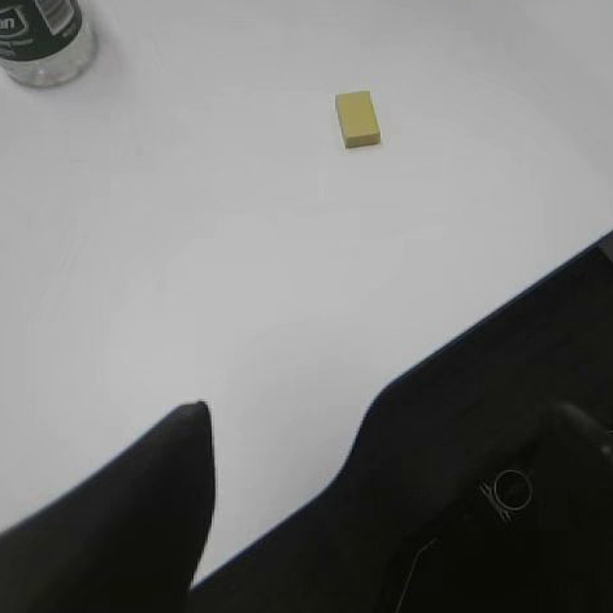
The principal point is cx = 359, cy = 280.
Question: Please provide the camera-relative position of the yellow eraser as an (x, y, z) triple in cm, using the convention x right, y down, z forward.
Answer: (-0.2, -10.0, 37.9)

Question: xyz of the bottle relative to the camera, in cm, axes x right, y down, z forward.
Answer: (-17.8, -13.5, 35.7)

